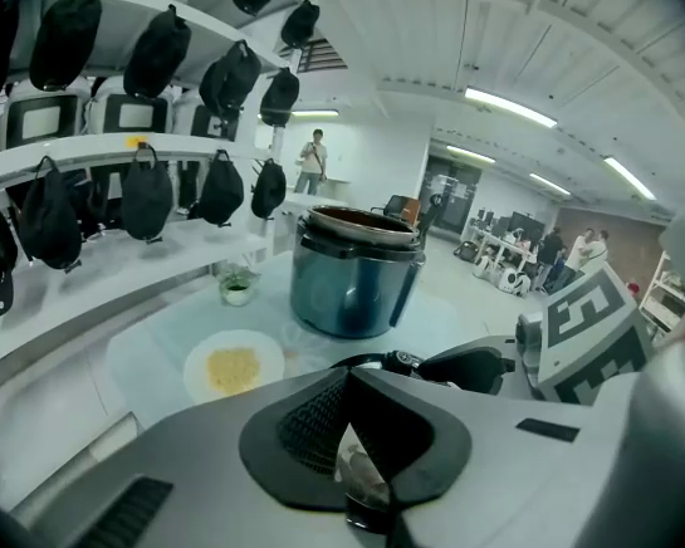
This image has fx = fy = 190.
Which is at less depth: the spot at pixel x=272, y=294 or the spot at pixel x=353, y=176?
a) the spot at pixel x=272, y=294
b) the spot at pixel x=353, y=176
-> a
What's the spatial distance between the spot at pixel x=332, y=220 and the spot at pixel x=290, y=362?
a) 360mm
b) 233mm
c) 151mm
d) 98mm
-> b
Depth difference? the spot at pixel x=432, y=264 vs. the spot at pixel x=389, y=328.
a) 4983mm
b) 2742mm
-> b
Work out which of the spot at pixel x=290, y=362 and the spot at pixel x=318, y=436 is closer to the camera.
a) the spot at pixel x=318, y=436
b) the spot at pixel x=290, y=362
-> a
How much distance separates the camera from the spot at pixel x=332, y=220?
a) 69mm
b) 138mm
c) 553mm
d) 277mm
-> d
